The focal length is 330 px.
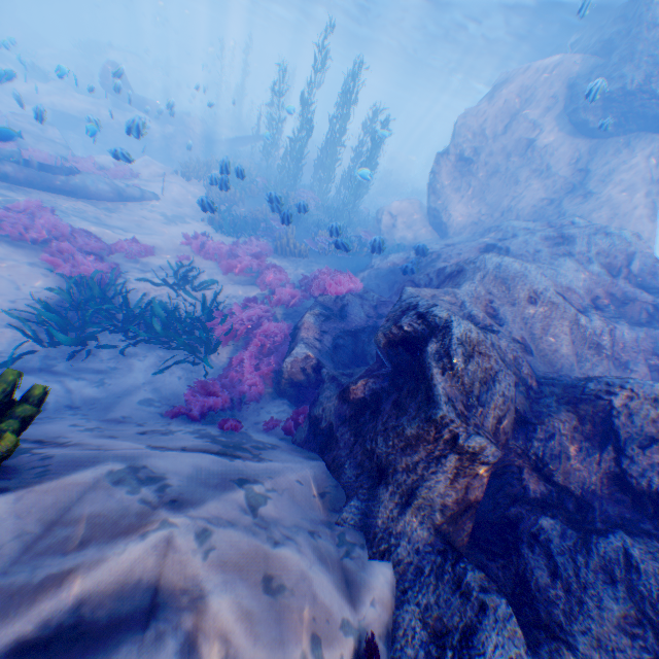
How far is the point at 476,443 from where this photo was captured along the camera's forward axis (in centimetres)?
350

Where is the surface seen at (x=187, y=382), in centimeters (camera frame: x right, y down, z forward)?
(-307, 115, 714)

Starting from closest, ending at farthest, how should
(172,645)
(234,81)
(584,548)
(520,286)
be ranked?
1. (172,645)
2. (584,548)
3. (520,286)
4. (234,81)

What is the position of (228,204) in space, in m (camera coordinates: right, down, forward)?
(-5.11, -6.30, 16.59)

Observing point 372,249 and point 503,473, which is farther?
point 372,249

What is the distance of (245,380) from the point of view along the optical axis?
23.5 ft

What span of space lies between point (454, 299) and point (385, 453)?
11.6 ft

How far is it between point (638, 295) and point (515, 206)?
762 cm

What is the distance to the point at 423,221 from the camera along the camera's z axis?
16438 mm

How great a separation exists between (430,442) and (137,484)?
108 inches

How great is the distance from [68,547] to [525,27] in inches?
1063

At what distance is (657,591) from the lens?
9.90 ft

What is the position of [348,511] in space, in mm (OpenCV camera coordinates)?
(205, 1960, 3553)

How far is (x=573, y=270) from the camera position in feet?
26.6

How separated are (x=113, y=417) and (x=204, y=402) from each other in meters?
1.34

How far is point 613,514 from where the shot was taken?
374 cm

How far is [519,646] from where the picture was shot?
2512 mm

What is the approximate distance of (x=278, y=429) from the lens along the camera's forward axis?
19.9 feet

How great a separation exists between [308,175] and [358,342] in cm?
2640

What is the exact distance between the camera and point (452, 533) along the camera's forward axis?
343cm

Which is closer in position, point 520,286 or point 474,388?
point 474,388

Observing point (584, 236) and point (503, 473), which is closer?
point (503, 473)

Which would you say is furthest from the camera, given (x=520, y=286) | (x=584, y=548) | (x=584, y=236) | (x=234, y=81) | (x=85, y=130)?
(x=234, y=81)
